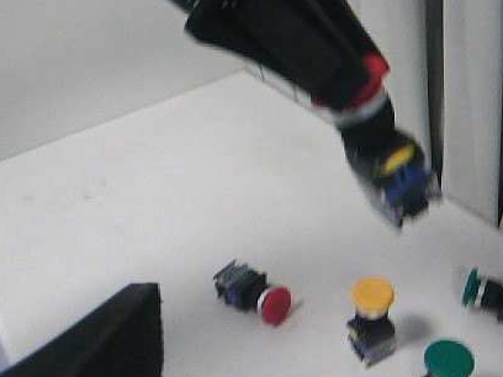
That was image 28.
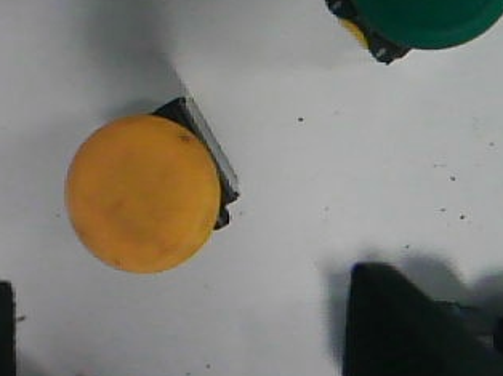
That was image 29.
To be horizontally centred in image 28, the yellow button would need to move left.
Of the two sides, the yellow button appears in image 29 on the left.
